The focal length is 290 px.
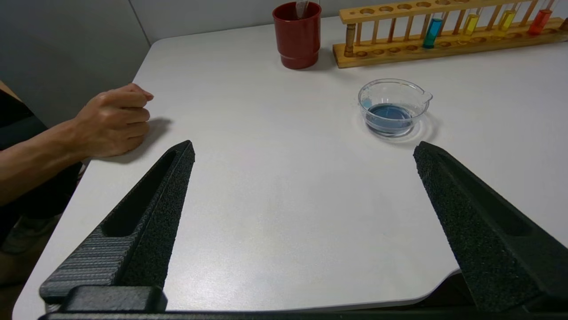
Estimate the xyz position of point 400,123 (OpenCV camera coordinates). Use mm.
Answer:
(150, -43, 359)

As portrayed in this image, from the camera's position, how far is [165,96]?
50.7 cm

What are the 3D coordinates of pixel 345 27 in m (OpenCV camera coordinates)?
(0.136, -0.274, 0.601)

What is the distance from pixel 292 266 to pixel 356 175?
0.134m

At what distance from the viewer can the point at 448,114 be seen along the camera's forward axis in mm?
395

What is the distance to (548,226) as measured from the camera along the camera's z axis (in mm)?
276

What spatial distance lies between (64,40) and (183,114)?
1.520ft

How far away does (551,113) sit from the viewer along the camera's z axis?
0.376 m

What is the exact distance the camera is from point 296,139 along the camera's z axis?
39.7cm

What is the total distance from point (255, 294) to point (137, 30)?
663 millimetres

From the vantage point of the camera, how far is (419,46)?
0.503 m

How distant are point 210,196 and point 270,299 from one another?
143 mm

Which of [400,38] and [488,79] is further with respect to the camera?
[400,38]

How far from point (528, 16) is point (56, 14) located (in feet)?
3.087

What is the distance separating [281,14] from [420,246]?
1.369 feet

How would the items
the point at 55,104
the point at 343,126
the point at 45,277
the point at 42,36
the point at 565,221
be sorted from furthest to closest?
1. the point at 55,104
2. the point at 42,36
3. the point at 343,126
4. the point at 45,277
5. the point at 565,221

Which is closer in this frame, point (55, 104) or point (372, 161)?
point (372, 161)

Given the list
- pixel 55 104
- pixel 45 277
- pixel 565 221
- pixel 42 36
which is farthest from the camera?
pixel 55 104

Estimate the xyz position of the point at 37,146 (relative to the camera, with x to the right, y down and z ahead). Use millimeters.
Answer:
(-328, -15, 381)

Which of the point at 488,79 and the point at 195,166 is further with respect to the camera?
the point at 488,79

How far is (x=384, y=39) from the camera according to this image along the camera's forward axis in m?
0.522

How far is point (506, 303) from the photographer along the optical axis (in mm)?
71

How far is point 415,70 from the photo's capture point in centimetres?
46.3
